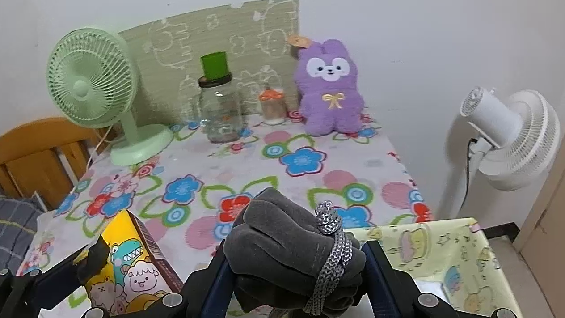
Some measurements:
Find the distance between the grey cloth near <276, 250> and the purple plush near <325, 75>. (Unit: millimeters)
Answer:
Roughly 501 mm.
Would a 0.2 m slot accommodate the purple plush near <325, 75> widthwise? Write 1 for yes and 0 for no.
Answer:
1
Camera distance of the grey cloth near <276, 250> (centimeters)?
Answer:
Roughly 9.9 cm.
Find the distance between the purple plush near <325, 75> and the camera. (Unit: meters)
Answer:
Roughly 0.537 m.
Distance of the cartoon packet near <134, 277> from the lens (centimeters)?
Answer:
Roughly 10.2 cm.
